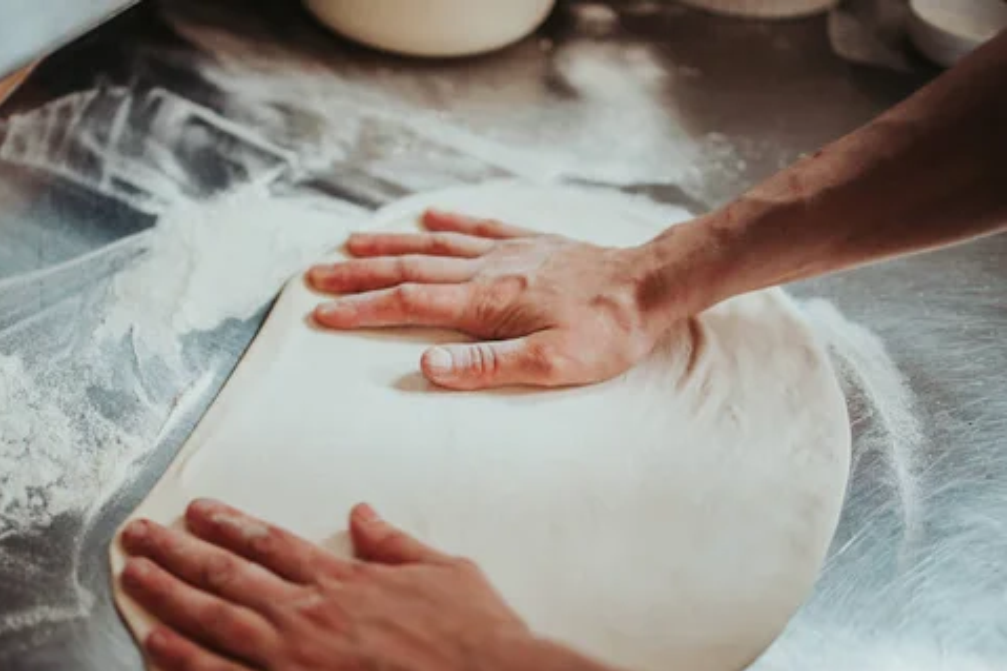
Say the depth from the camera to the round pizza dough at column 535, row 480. 76.5 cm.
